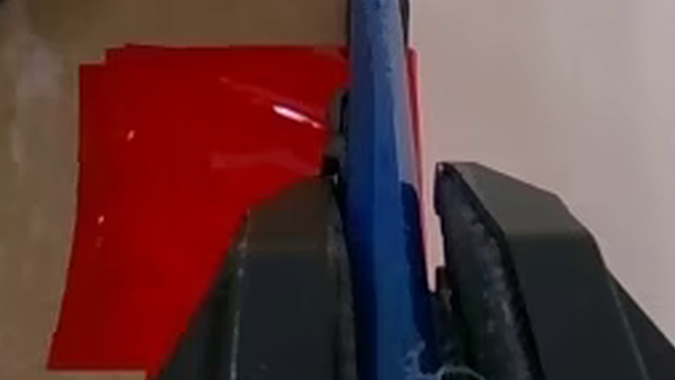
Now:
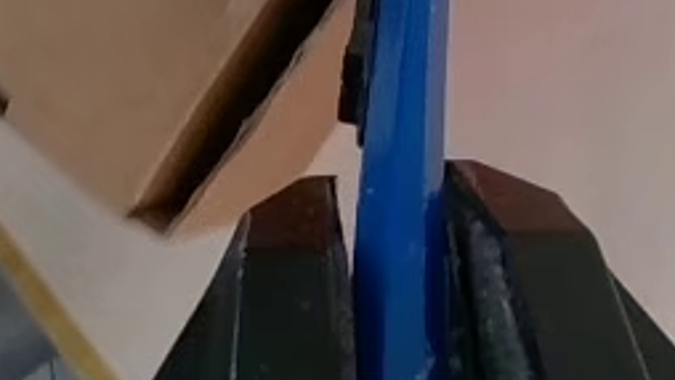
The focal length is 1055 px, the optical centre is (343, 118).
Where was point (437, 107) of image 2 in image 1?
moved
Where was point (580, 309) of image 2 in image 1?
on the gripper
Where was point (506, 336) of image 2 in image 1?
on the gripper
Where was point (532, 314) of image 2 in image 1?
on the gripper
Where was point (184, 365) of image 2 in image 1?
on the gripper
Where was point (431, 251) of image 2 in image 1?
on the gripper
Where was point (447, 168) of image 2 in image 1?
on the gripper
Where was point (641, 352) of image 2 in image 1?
on the gripper
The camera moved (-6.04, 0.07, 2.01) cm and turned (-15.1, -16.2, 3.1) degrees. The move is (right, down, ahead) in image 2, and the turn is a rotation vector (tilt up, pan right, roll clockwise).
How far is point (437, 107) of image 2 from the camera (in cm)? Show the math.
In image 1: it moved, so can't triangulate
Depth by eye: about 8.9 cm
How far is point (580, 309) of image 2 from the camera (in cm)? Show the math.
In image 1: it moves with the camera, so can't triangulate
Depth by eye: about 7.0 cm
